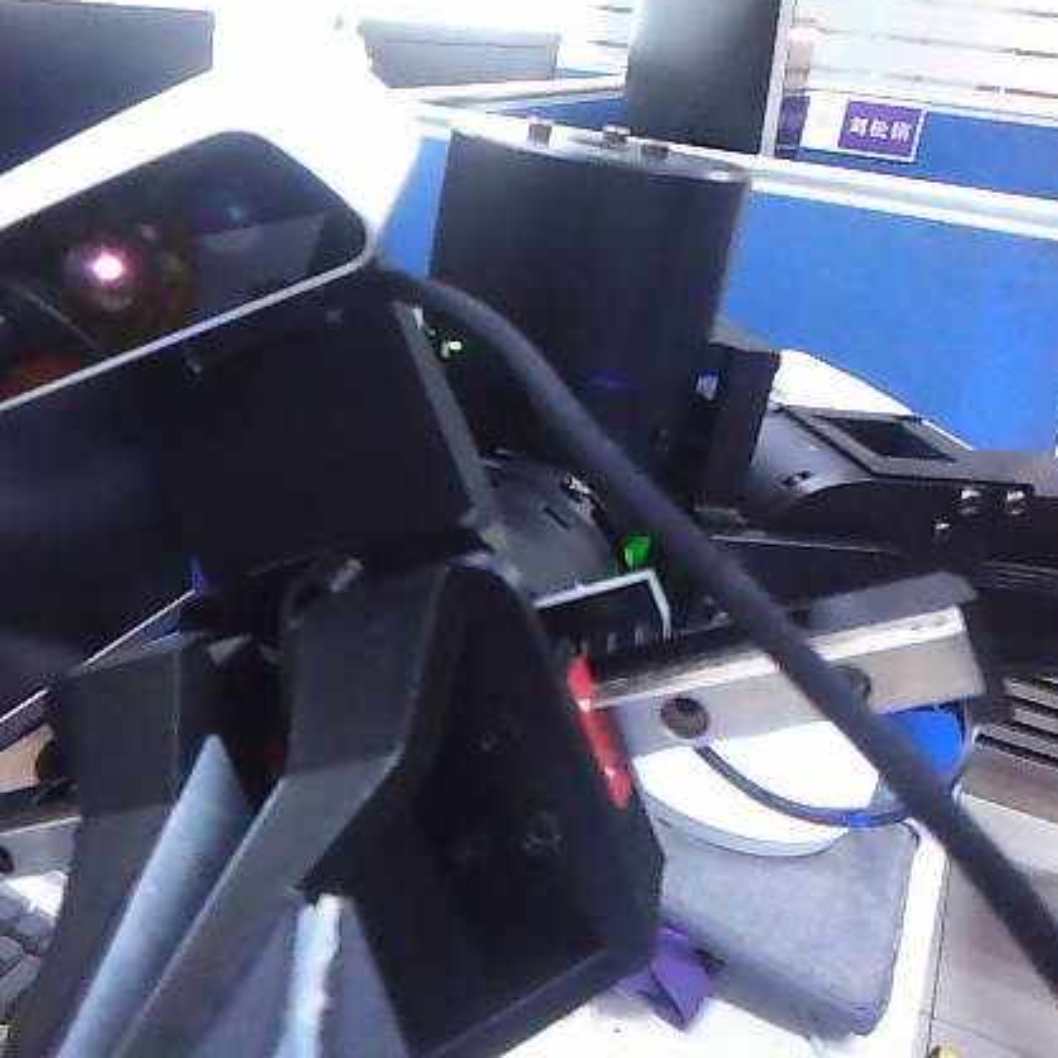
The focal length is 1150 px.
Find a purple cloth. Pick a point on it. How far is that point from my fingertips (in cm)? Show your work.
Where the fingertips would meet: at (314, 914), depth: about 9.5 cm
Purple cloth: at (677, 980), depth: about 68.4 cm
Forward = object depth - fingertip depth = 68.4 - 9.5 = 58.9 cm
Right of the fingertips: about 15.8 cm
Down from the fingertips: about 27.5 cm
Straight-line distance = sqrt(forward^2 + right^2 + down^2) = sqrt(58.9^2 + 15.8^2 + 27.5^2) = 66.9 cm
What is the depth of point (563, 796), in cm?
15.1
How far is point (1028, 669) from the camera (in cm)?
26.2
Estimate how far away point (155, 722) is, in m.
0.162
